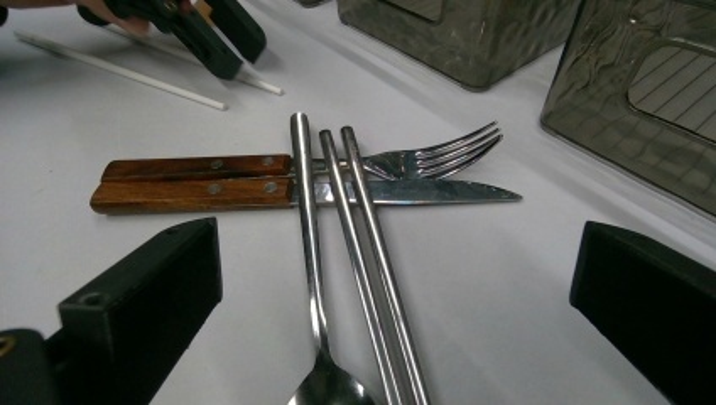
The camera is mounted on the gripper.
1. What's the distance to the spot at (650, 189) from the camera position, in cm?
16.9 cm.
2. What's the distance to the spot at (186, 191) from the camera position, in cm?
17.3 cm.
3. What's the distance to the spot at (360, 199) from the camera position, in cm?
17.0 cm.
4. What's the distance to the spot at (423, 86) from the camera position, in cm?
23.0 cm.
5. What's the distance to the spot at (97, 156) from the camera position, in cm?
21.2 cm.
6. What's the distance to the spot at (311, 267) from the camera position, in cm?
15.1 cm.
